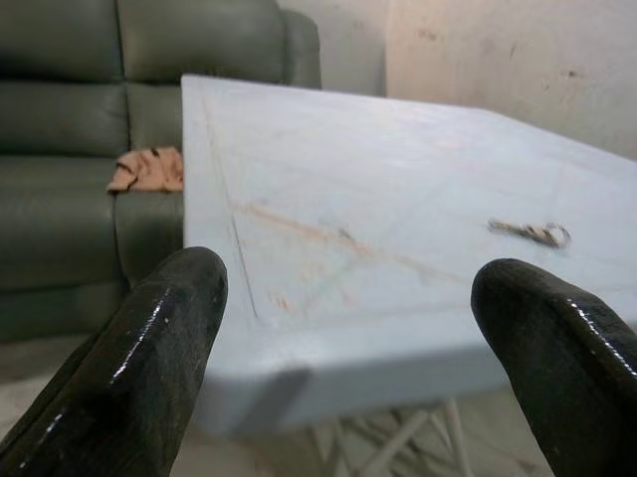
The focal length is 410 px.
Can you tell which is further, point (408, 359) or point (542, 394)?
point (408, 359)

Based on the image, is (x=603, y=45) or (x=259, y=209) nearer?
(x=259, y=209)

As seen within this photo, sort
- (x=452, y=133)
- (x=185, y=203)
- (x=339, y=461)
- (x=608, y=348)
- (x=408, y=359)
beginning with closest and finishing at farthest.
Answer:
1. (x=608, y=348)
2. (x=408, y=359)
3. (x=185, y=203)
4. (x=452, y=133)
5. (x=339, y=461)

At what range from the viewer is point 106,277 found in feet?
2.982

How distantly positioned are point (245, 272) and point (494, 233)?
8.67 inches

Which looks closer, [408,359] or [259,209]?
[408,359]

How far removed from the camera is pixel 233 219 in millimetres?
290

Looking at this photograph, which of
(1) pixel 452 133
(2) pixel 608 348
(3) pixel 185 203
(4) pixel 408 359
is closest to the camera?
(2) pixel 608 348

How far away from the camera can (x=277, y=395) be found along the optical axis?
17.8 centimetres

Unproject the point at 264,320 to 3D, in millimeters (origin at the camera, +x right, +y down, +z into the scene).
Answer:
(-30, 41, 199)

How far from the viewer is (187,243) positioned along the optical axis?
250mm

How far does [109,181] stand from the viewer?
0.980 meters

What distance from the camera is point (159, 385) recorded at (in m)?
0.065

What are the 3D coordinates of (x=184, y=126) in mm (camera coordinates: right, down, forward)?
(-171, -135, 490)

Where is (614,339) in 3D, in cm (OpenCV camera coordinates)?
(4.6, 1.6, 6.4)

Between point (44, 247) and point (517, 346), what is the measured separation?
977 millimetres

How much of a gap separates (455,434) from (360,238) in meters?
0.827

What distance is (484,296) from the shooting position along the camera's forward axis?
0.099 metres

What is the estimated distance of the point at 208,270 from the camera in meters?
0.091

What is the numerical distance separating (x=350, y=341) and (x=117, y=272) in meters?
0.865

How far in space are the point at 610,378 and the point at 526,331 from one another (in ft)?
0.070

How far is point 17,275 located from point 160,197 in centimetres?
33.2

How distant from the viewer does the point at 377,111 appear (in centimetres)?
76.3
